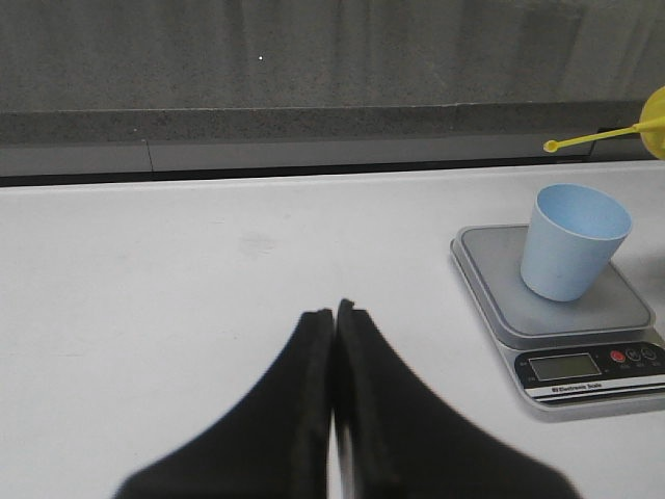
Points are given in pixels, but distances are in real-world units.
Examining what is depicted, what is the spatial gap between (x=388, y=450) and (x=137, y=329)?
1.408 feet

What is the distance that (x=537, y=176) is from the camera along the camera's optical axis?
0.681 meters

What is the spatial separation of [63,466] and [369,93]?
1.611ft

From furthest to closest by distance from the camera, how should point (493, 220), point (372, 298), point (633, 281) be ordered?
point (493, 220) > point (633, 281) > point (372, 298)

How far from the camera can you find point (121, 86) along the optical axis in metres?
0.612

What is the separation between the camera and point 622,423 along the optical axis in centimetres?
39.8

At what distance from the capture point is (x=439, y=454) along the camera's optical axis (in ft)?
0.207

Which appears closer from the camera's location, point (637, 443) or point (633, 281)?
point (637, 443)

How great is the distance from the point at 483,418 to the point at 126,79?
546 millimetres

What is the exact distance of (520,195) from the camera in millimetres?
641

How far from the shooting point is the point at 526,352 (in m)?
0.426

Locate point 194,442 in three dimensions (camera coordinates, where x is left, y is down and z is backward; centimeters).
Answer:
(1.8, 2.8, -6.7)

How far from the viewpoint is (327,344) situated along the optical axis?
0.108 metres

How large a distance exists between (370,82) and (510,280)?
1.061 feet

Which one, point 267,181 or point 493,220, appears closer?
point 493,220

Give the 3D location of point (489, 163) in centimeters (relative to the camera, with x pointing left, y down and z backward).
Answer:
(-21.5, -8.6, -70.3)

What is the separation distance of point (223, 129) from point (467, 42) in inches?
17.10

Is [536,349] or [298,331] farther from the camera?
[536,349]

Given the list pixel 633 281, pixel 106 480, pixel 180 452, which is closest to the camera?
pixel 180 452

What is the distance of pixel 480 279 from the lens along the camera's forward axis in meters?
0.472

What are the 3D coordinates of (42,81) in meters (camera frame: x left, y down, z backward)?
(0.347, -0.172, -0.612)

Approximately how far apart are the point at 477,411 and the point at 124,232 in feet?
1.298

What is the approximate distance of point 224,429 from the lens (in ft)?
0.232
